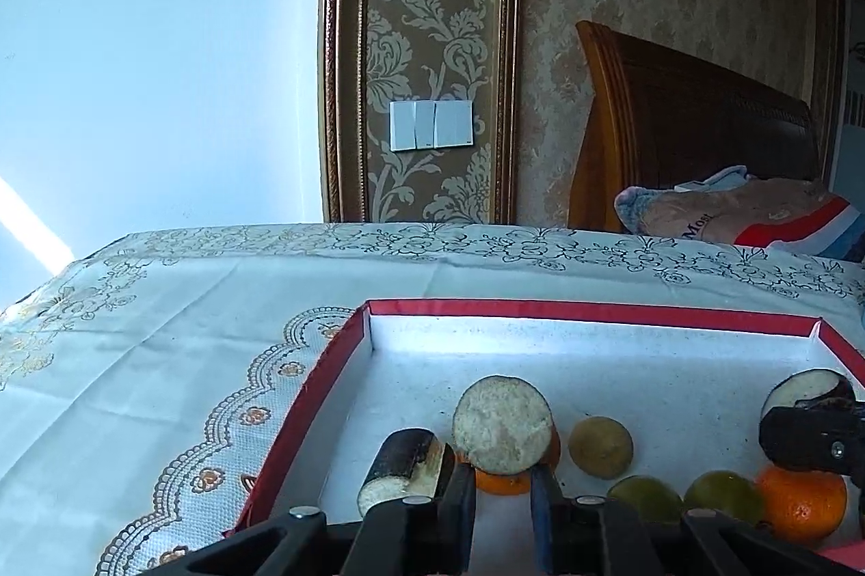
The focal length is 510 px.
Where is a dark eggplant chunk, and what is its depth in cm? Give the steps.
Pixel: (504, 424)
Edges: (453, 420), (553, 431)
Span in pixels = √((553 - 453)² + (431 - 420)²) = 101 px
Real span ≈ 3.2 cm
Depth = focal length · real span / span in pixels = 510 · 3.2 / 101 = 16.2 cm
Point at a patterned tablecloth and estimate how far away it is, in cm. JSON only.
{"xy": [165, 335], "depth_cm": 33.2}
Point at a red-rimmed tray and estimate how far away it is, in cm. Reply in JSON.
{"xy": [576, 309], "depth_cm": 31.6}
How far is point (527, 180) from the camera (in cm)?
113.7
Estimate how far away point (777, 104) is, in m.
1.779
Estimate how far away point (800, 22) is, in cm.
184.2
